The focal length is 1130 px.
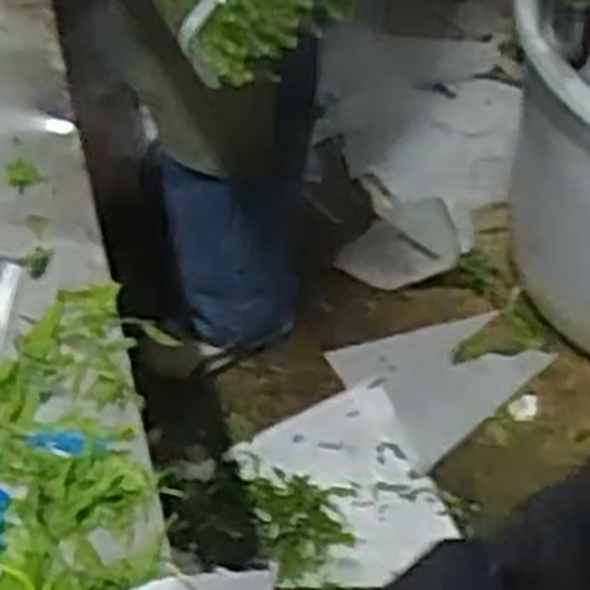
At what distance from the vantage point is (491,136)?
2.100m

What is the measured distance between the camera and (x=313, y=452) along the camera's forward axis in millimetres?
1649

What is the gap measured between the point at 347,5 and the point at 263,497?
73.9 centimetres

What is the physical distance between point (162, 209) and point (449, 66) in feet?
2.694

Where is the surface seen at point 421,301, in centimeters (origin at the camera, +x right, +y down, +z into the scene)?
(21.0, 1.0, 191.4)

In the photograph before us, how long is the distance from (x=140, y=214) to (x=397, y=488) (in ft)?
1.762

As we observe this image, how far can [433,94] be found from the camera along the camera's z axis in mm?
2136

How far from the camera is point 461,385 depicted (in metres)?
1.749

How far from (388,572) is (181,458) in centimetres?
32.8

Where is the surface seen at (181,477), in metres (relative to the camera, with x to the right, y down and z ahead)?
(-0.163, 0.260, 1.603)

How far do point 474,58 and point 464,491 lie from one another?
3.025 feet

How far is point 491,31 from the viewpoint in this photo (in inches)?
88.23

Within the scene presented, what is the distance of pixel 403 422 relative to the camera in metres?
1.686

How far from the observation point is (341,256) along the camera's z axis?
73.99 inches

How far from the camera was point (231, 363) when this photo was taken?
66.02 inches

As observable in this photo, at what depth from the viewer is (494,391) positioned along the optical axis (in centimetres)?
175.5

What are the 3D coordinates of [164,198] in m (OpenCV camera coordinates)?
(-0.185, -0.137, 1.581)

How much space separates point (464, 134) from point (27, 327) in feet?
4.708
